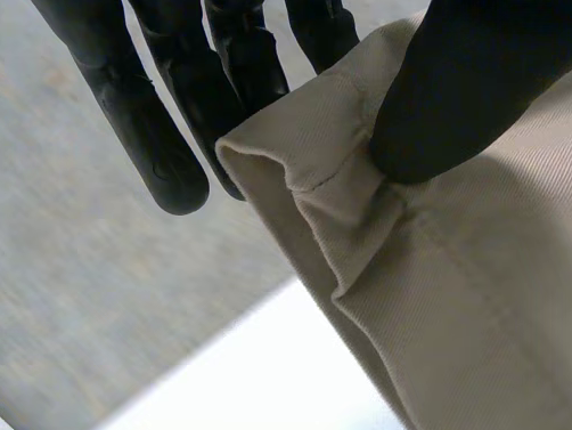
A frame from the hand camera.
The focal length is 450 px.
Input: Is the spot at pixel column 111, row 131 less than 16 inches out from the lens?
Options: No | Yes
Output: No
Input: Let me check the distance from the spot at pixel column 161, row 289 to the spot at pixel column 5, row 283.
Options: 5.1 inches | 3.4 inches | 11.4 inches | 7.6 inches
Output: 7.6 inches
Input: how far is the spot at pixel column 26, row 355 from the spot at pixel column 111, row 131 in real life
Options: 12.5 inches | 25.7 inches
Output: 12.5 inches
Input: What's the camera depth reading for the spot at pixel column 64, row 115?
Options: 7.6 inches | 10.9 inches | 22.2 inches | 15.5 inches
Output: 22.2 inches
Input: What distance separates the spot at pixel column 181, row 226 from the spot at pixel column 64, row 115?
Options: 5.2 inches | 8.0 inches | 18.9 inches | 12.3 inches
Output: 8.0 inches
Input: Depth estimate for the spot at pixel column 181, row 226, please.
Options: 54.6 inches | 36.6 inches | 24.5 inches
Output: 24.5 inches
Input: Camera distance of the spot at pixel column 5, row 283?
Options: 105.9 inches | 22.8 inches | 49.2 inches
Output: 22.8 inches
